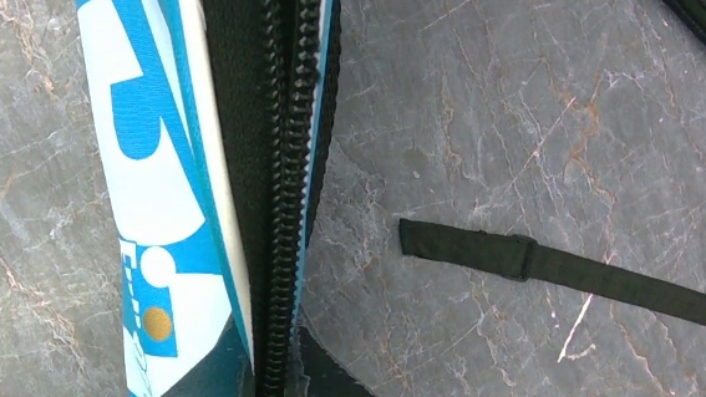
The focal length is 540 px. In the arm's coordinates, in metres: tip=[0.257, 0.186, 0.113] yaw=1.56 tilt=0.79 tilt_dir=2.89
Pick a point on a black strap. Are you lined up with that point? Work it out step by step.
Black strap: pixel (511, 256)
Going straight down, the gripper lands at: (222, 262)
Error right in the image ~ 0.151 m
Error up in the image ~ -0.001 m
Image right, in the arm's axes = (cos(yaw), sin(yaw)) = (cos(1.56), sin(1.56)) = (0.011, 1.000)
Image up, in the arm's axes = (-sin(yaw), cos(yaw)) = (-1.000, 0.011)
Move = error right * image right + error up * image up = 0.151 * (0.011, 1.000) + (-0.001) * (-1.000, 0.011) = (0.003, 0.151) m
Target = tip + move = (0.257, 0.186) + (0.003, 0.151) = (0.260, 0.337) m
Length of the move = sqrt(0.003**2 + 0.151**2) = 0.151 m
Lined up (within 0.02 m)? 0.151 >= 0.02, so no
